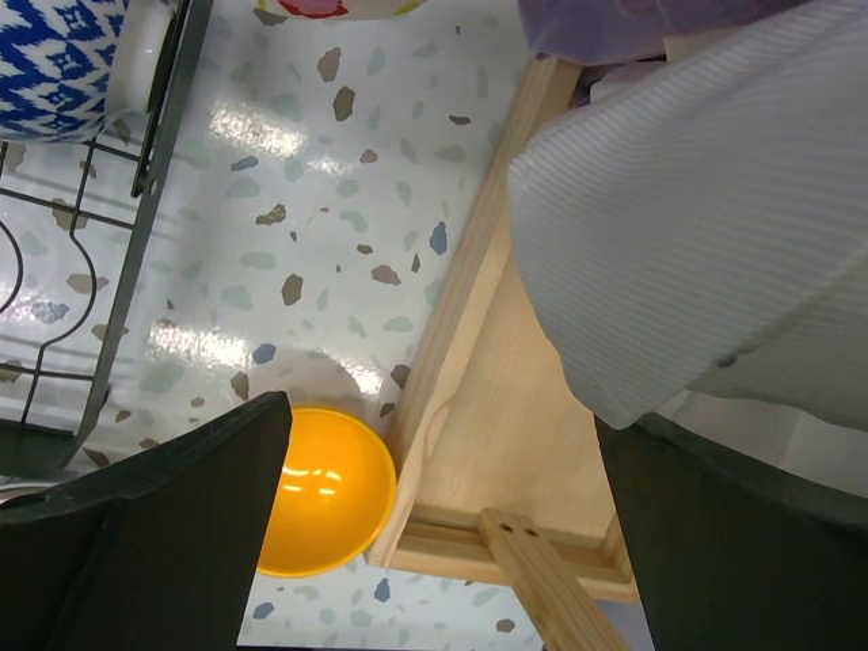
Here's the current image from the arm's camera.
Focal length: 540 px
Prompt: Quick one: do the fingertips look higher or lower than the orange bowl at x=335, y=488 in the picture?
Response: Higher.

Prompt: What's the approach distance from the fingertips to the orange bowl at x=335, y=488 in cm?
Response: 6.5

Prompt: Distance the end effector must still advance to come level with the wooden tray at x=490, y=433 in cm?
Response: 11.9

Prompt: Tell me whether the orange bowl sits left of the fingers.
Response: Yes.

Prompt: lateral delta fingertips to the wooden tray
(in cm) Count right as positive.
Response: 3.6

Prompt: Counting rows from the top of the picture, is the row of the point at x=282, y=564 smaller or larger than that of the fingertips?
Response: Larger.

